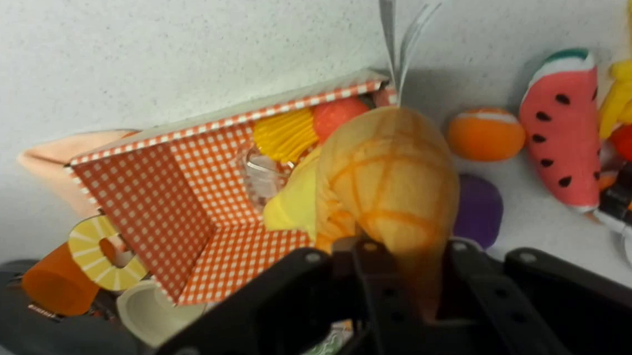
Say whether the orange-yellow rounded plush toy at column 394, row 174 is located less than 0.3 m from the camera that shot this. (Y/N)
Y.
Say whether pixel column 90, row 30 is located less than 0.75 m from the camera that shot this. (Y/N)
Y.
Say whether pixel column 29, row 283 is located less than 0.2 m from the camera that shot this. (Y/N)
N.
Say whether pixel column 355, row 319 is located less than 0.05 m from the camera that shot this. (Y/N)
N.
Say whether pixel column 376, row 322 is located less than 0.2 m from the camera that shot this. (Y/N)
Y.
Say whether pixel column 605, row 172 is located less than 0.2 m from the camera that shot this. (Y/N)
N.
